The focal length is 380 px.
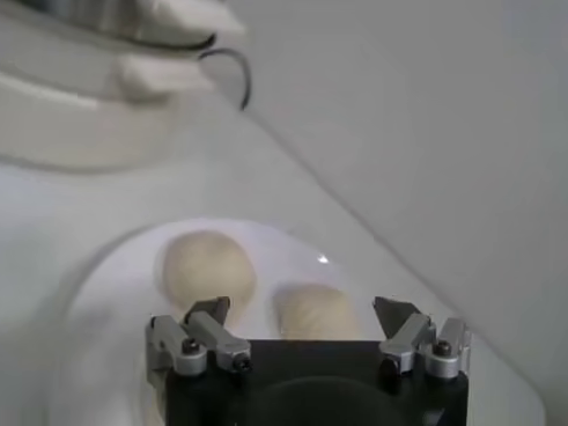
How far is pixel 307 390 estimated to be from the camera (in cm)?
13.2

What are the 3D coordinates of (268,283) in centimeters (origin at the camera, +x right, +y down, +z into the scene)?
(-1.5, 6.9, 37.2)

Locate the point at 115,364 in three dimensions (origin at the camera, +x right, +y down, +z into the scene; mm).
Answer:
(-115, 103, 256)

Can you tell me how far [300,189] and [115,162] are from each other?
229mm

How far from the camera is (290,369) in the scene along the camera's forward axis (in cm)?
14.7

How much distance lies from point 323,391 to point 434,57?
1.529 ft

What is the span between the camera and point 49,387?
22.6cm

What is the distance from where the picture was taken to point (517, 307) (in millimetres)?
463

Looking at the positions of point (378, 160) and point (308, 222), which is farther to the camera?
point (378, 160)

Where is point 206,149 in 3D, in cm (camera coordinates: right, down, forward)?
(-9.4, -7.6, 46.0)

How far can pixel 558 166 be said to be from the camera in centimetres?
40.8

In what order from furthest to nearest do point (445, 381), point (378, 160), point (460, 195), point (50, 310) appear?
point (378, 160), point (460, 195), point (50, 310), point (445, 381)

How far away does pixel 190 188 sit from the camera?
1.325 ft

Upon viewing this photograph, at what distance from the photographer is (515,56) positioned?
1.378 ft

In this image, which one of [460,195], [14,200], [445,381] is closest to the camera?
[445,381]

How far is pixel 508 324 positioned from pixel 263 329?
0.336 metres

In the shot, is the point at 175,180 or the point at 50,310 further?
the point at 175,180

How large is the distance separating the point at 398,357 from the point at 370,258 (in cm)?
34.3

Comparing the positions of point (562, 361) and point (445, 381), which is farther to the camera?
point (562, 361)

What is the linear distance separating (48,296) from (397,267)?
39.2 cm

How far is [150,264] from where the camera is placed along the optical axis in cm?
31.3

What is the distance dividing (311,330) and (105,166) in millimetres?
252

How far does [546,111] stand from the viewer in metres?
0.407
